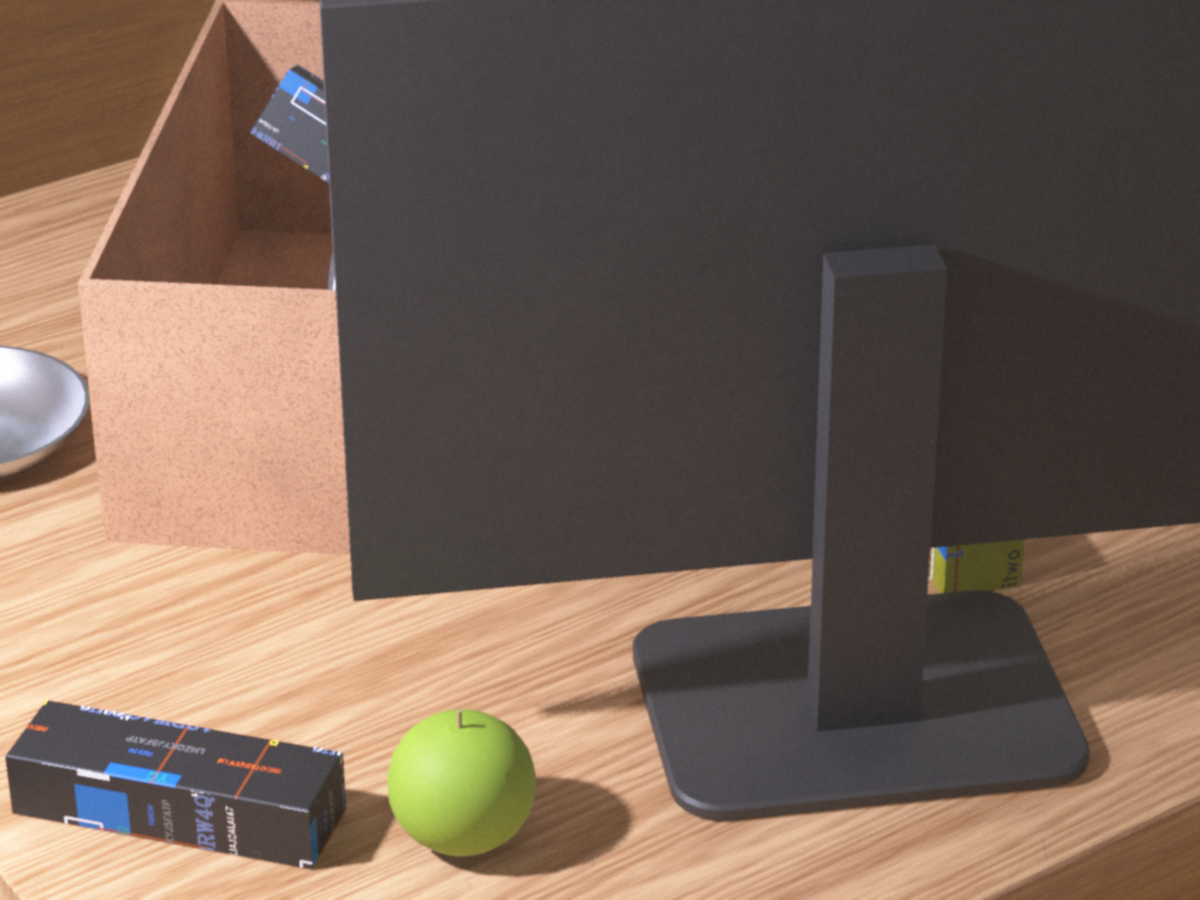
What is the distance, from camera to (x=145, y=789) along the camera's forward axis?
5.264 ft

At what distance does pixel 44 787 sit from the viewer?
162.3 cm

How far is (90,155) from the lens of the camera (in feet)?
13.48

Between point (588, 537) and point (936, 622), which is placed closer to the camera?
point (588, 537)

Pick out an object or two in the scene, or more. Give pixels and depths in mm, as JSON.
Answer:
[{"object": "box", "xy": [177, 783], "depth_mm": 1599}]

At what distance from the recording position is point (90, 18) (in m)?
4.46

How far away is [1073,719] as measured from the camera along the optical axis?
168.7cm

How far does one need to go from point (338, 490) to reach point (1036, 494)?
0.41m

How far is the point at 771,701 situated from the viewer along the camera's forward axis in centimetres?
170.2

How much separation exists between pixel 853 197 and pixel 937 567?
32.4 cm

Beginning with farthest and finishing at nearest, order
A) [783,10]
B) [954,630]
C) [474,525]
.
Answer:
1. [954,630]
2. [474,525]
3. [783,10]

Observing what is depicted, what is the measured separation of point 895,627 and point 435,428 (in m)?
0.26

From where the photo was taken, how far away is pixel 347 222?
150.9cm

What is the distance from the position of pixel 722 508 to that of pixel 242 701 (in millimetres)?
289

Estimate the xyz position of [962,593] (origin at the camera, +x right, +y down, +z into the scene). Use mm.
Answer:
(201, 80, 1786)

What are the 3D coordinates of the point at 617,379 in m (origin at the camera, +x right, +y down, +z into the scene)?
(0.009, -0.035, 1.578)

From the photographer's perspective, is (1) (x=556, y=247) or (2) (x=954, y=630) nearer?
(1) (x=556, y=247)

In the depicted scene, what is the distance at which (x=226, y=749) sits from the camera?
1623mm
